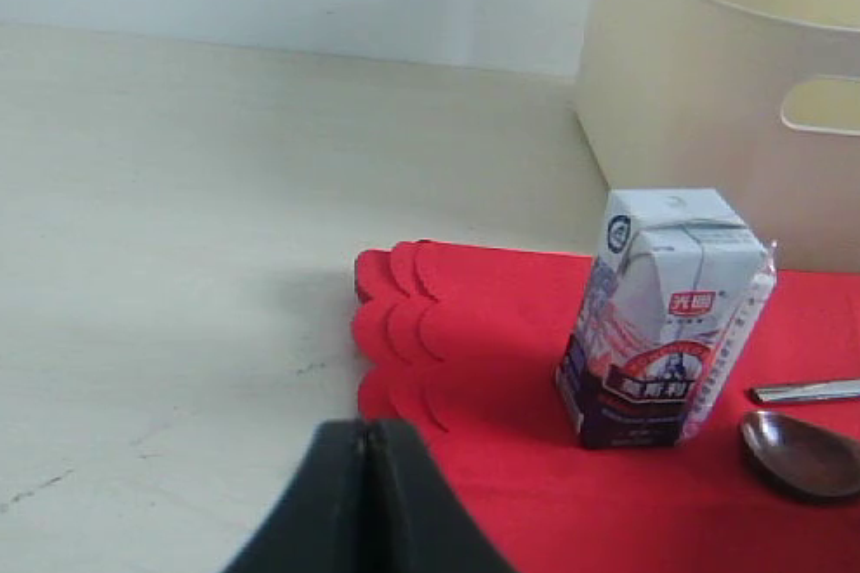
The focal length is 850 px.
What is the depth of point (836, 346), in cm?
42.0
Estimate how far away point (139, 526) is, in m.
0.314
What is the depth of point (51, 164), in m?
0.512
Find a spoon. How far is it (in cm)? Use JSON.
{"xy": [813, 462], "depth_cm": 34.9}
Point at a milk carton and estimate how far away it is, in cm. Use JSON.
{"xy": [678, 263], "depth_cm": 29.1}
